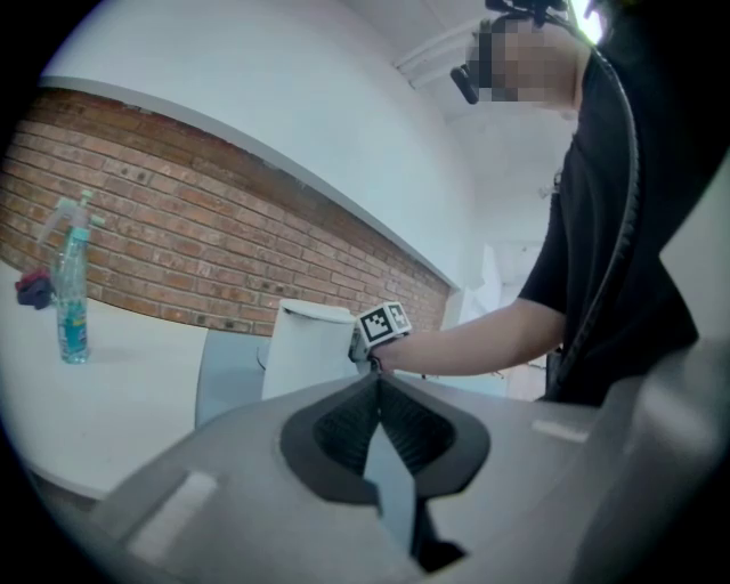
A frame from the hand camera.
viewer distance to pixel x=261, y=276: 24.7 in
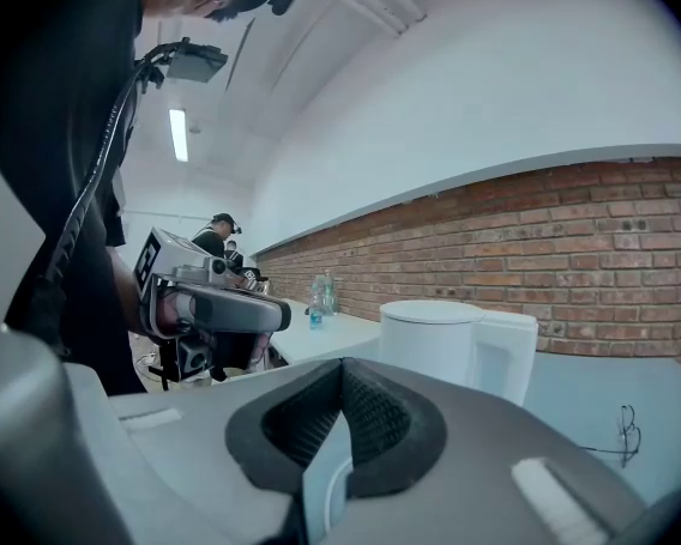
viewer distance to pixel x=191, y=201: 113.4 in
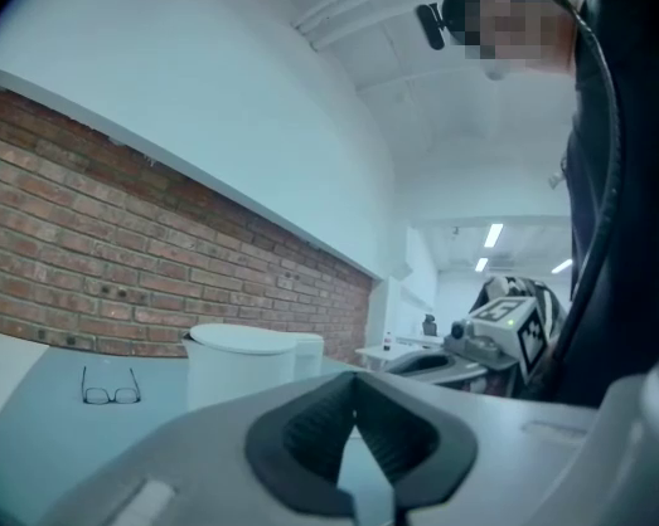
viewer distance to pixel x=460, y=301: 194.2 in
